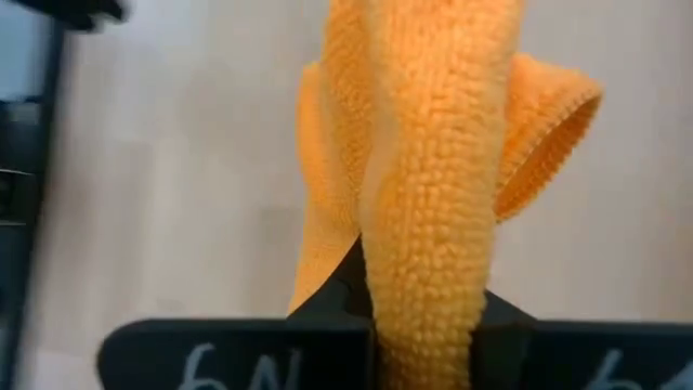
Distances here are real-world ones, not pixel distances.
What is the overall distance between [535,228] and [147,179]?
289 millimetres

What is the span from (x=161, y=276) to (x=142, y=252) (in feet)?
0.083

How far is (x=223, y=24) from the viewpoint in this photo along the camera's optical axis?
0.277m

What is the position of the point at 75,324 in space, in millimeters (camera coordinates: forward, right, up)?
(278, -218, -103)

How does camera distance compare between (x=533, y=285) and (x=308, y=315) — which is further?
(x=533, y=285)

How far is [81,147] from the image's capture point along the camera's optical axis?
0.290 meters

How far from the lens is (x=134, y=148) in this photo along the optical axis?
0.281 meters

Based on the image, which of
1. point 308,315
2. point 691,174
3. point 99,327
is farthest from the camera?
point 99,327

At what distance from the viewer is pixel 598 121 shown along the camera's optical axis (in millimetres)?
230

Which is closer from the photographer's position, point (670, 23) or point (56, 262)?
point (670, 23)

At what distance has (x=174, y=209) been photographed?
0.272 meters

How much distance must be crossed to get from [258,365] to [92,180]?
322mm

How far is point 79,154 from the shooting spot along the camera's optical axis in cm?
29.0

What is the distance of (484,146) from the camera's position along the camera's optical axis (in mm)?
62

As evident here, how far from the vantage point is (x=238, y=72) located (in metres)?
0.272

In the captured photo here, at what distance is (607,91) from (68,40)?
0.424m

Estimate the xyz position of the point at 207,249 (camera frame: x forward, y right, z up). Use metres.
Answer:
(0.265, -0.105, -0.040)

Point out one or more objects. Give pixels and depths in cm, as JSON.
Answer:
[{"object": "orange towel", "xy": [433, 163], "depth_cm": 6.1}]
